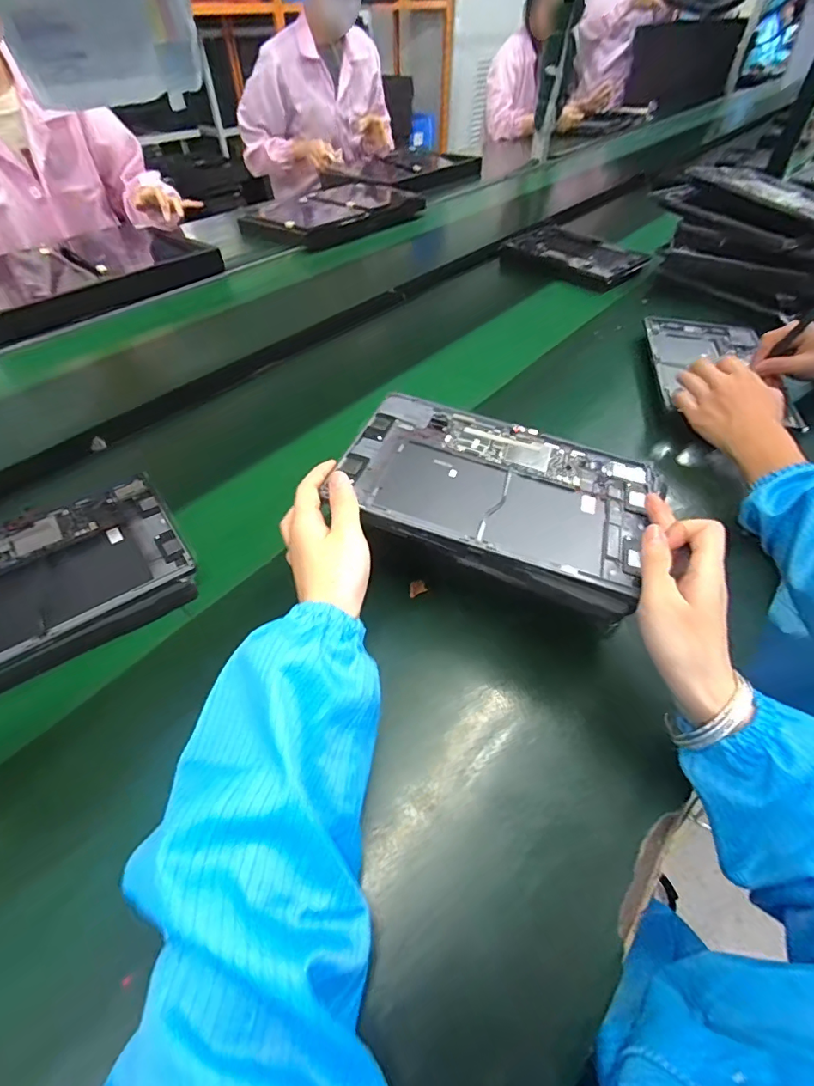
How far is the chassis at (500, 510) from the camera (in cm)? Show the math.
Endpoints: (343, 454), (641, 570)
Actual size ≈ 26.6 cm
Size in pixels = √((641 - 343)² + (570 - 454)²) = 320 px
Focal length ≈ 480 px
Depth = focal length × actual size / size in pixels = 480 × 26.6 / 320 = 39.9 cm
